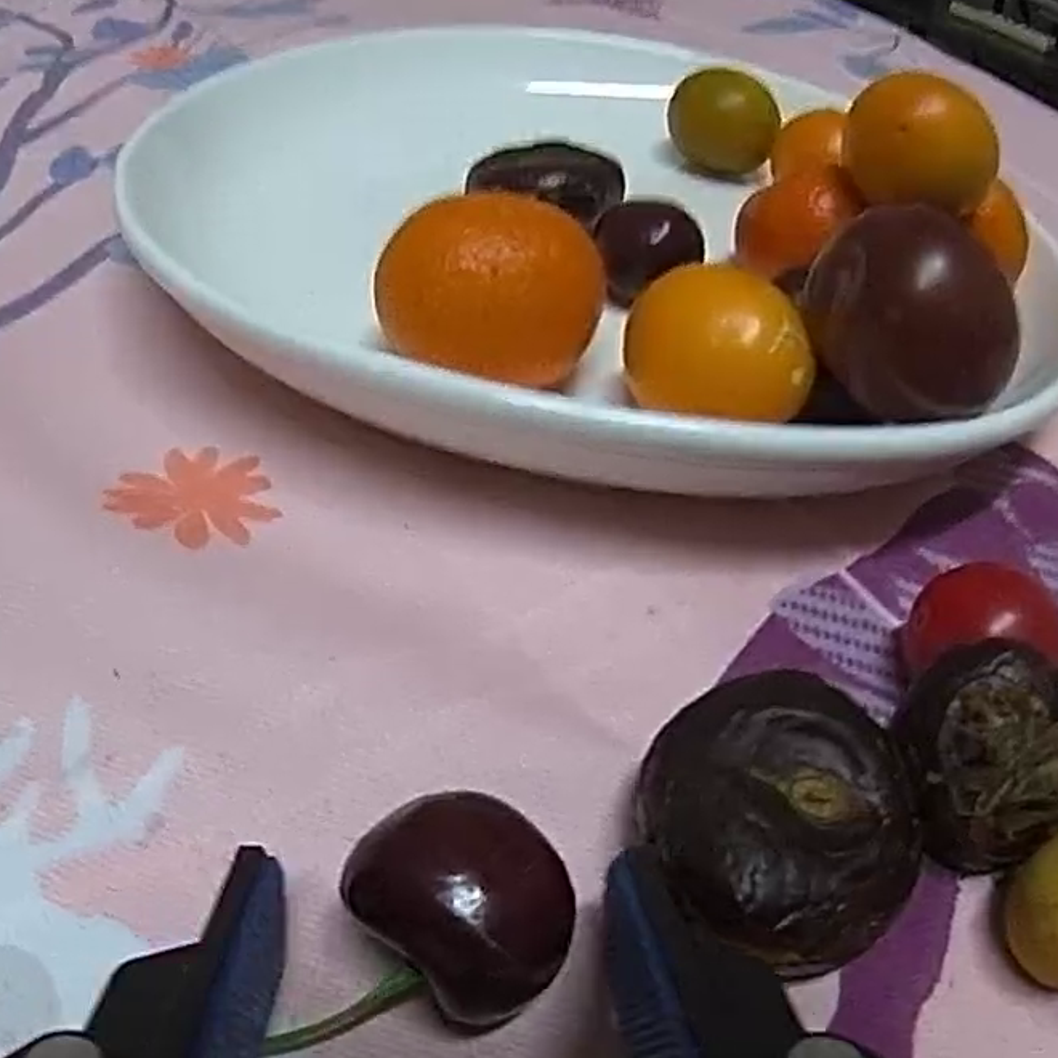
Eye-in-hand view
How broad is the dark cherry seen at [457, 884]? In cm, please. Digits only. 3
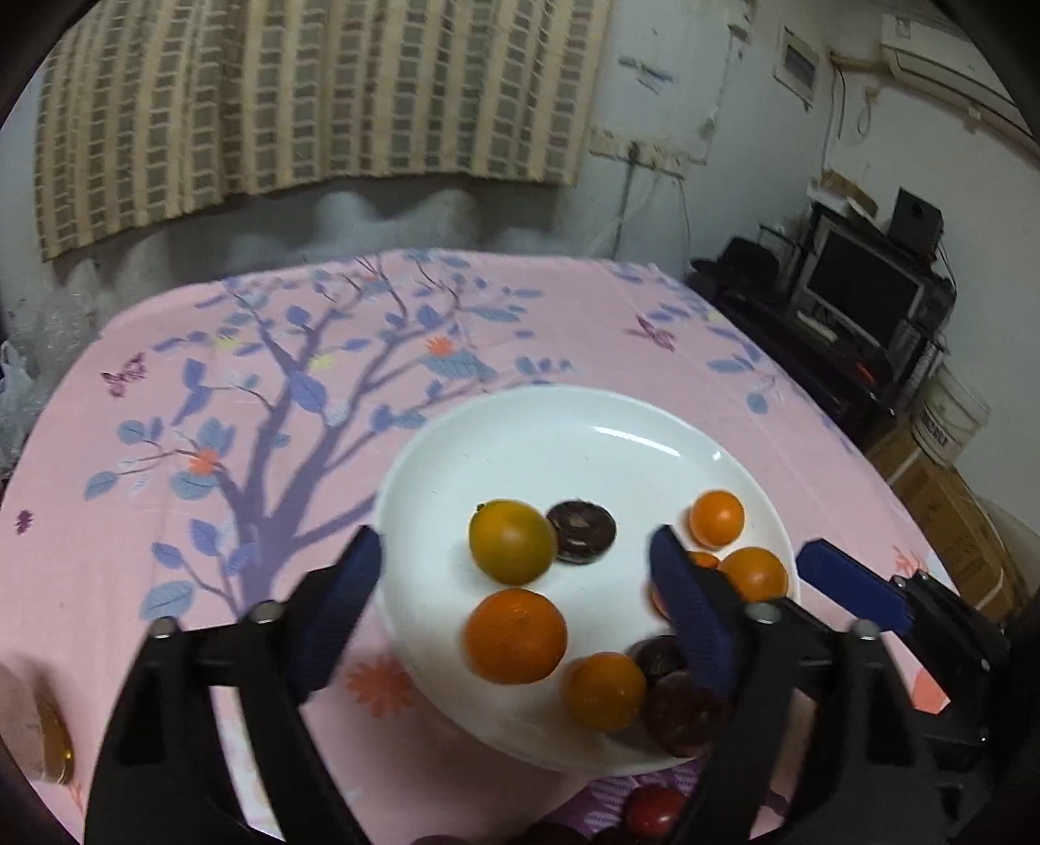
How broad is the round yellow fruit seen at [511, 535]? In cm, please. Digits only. 4
